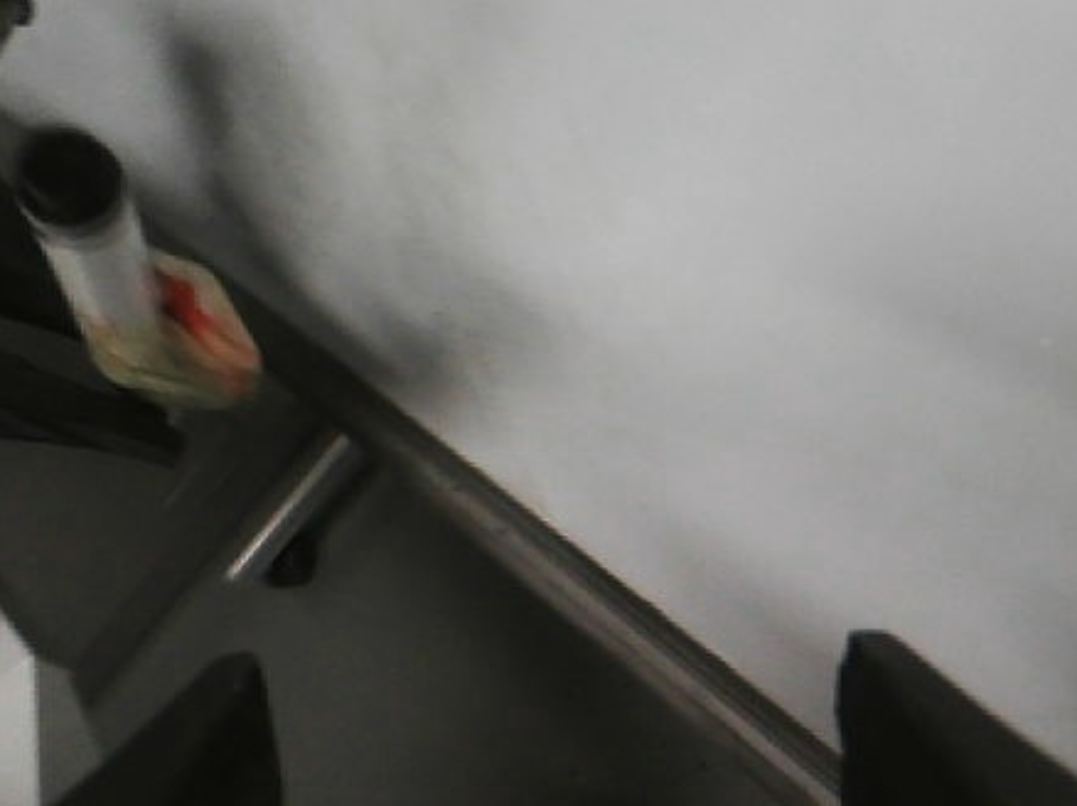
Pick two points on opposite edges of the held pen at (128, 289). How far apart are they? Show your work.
Real size ≈ 6.5 cm
Opposite edges: (18, 153), (224, 407)
Apparent size = √((224 − 18)² + (407 − 153)²) = 327 px
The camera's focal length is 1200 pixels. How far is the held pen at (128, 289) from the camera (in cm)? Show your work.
Depth = focal length × real size / apparent size = 1200 × 6.5 / 327 = 23.9 cm
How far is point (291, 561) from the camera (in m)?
1.388
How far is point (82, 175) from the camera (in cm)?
24.2
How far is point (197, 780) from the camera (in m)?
0.090
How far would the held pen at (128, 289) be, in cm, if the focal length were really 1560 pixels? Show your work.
Depth = focal length × real size / apparent size = 1560 × 6.5 / 327 = 31.0 cm
